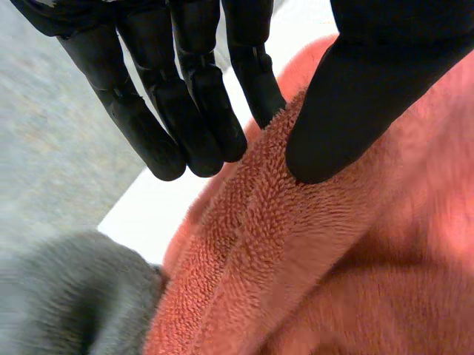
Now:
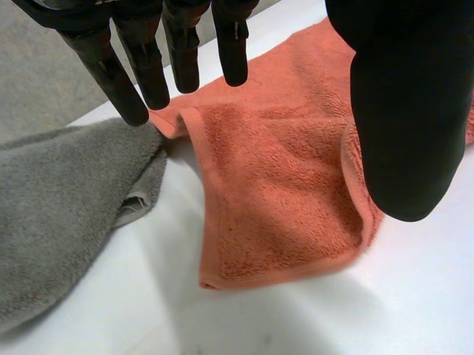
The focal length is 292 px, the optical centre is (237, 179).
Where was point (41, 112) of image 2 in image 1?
[85, 201]
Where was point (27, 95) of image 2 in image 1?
[67, 187]
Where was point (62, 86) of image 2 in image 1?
[99, 165]
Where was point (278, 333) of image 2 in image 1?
out of view
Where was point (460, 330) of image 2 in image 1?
out of view
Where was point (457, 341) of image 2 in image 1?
out of view
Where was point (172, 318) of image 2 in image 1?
out of view
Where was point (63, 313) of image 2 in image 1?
out of view
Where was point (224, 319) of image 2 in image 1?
out of view
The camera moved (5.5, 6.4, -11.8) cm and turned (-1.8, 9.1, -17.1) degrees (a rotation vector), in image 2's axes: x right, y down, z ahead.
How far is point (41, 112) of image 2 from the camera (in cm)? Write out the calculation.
Same point in image 1: (85, 201)
Lens distortion: small
With the camera's turn undone = (85, 201) rotated by (1.8, -9.1, 17.1) degrees = (22, 136)
Disparity in y = 136 − 112 = 24 px
Pixels from centre = 136 − 179 = -43 px
Depth = (focal length × move down − pixels from centre × move ahead) ÷ disparity = (292 × 6.4 − (-43) × (-11.8)) ÷ 24 = (1868.8 − 507.4) ÷ 24 = 1361.4 ÷ 24 = 56.7 cm
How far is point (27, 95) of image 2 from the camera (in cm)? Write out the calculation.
Same point in image 1: (67, 187)
Lens distortion: small
With the camera's turn undone = (67, 187) rotated by (1.8, -9.1, 17.1) degrees = (6, 115)
Disparity in x = 6 − 27 = -21 px
Pixels from centre = 6 − 237 = -231 px
Depth = (focal length × move right − pixels from centre × move ahead) ÷ disparity = (292 × 5.5 − (-231) × (-11.8)) ÷ (-21) = (1606 − 2725.8) ÷ (-21) = -1119.8 ÷ (-21) = 53.3 cm
